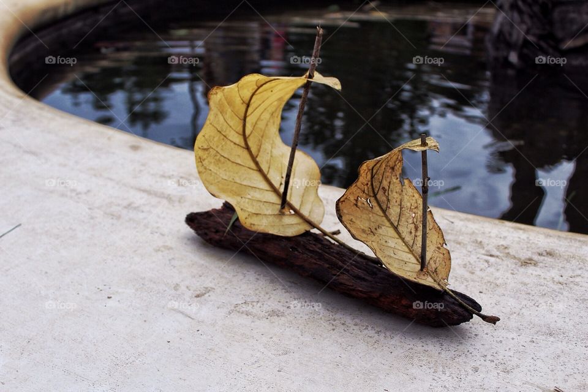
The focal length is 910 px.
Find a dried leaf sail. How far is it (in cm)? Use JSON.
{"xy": [258, 155], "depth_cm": 59.4}
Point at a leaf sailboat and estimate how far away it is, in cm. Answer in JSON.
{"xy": [263, 174], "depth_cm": 59.4}
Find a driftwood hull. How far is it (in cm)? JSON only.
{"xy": [335, 269], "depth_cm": 57.9}
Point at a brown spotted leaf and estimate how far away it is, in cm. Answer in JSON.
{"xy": [394, 218], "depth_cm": 56.0}
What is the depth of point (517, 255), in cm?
63.5
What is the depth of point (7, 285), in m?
0.590
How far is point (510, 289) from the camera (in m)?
0.594
